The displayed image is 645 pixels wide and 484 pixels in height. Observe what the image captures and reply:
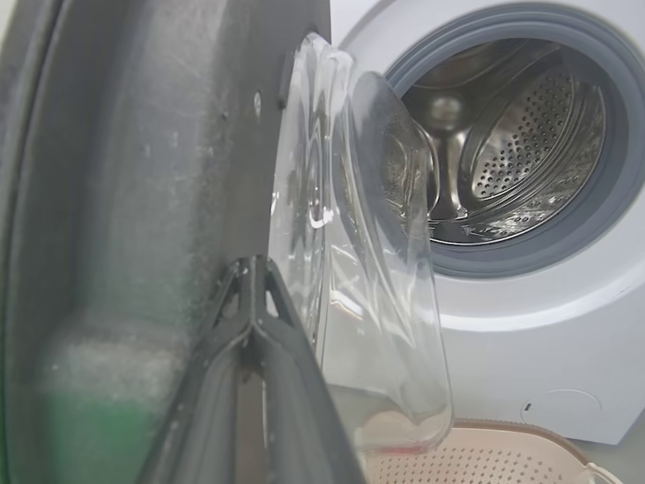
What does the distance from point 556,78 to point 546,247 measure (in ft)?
1.350

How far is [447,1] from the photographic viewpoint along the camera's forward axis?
434 millimetres

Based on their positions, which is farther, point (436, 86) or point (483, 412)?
point (436, 86)

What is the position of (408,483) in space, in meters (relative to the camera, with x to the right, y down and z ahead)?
(0.128, 0.361, 0.587)

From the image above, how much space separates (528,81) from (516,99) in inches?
1.48

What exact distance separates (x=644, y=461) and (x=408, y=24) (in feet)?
2.608

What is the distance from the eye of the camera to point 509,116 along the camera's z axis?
842mm

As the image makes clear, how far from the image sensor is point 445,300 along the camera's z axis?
605 millimetres

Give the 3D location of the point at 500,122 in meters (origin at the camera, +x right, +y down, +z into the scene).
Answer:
(0.365, -0.249, 0.852)

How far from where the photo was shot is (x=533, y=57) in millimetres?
767

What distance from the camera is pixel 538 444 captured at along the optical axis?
560 millimetres

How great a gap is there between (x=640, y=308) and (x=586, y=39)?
0.352 metres

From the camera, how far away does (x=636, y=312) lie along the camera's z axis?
55.8 cm

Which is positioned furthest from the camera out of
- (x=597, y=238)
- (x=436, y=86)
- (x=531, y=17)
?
(x=436, y=86)

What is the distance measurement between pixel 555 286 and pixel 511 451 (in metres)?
0.242

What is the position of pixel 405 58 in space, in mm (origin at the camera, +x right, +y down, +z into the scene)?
(96, -215, 466)

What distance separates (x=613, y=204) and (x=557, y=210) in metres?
0.063

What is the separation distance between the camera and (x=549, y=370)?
0.624 metres

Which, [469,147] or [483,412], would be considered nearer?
[483,412]

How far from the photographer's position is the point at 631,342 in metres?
0.581

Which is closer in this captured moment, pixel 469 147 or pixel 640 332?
pixel 640 332

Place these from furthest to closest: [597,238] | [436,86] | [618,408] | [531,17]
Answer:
[436,86] > [618,408] > [597,238] > [531,17]

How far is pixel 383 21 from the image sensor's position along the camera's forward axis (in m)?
0.449
